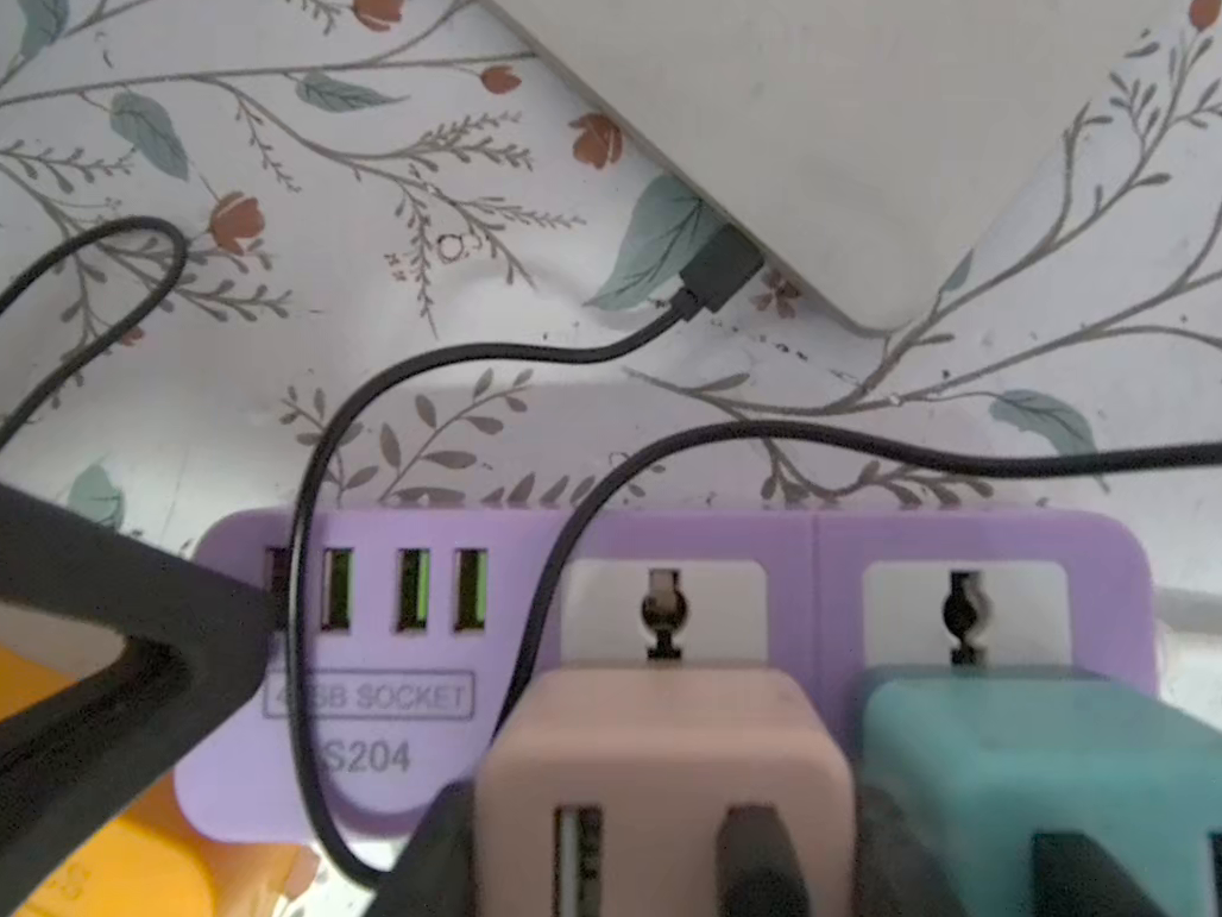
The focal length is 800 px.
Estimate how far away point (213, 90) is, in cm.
17.3
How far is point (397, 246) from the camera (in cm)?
16.9
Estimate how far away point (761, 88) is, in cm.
15.9
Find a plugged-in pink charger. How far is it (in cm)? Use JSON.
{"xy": [622, 760], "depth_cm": 8.7}
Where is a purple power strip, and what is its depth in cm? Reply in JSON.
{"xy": [408, 690], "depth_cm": 13.0}
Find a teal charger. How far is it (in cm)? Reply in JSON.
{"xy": [1002, 755], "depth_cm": 9.6}
